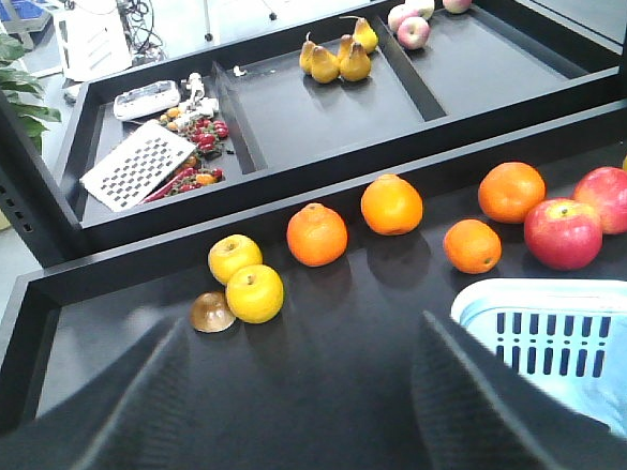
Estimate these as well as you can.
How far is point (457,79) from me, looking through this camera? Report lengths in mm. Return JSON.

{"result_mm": 1194}

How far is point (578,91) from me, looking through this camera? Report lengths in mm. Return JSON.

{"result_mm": 961}

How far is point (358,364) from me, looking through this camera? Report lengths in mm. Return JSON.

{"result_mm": 680}

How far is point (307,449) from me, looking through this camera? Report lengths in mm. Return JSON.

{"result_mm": 609}

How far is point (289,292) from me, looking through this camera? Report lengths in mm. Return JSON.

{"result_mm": 795}

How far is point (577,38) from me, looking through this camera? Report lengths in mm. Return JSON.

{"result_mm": 1112}

